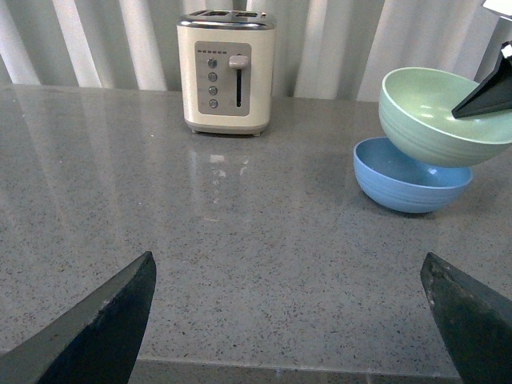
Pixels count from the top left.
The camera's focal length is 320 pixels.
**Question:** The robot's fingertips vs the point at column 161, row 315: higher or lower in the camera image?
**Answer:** higher

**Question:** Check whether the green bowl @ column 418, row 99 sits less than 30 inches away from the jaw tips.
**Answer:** yes

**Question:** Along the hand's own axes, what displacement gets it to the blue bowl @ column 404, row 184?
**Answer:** right by 5.8 inches; down by 3.4 inches; forward by 8.6 inches

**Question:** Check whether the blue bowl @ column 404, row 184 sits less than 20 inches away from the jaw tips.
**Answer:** yes

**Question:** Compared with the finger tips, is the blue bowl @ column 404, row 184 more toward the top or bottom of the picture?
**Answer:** top

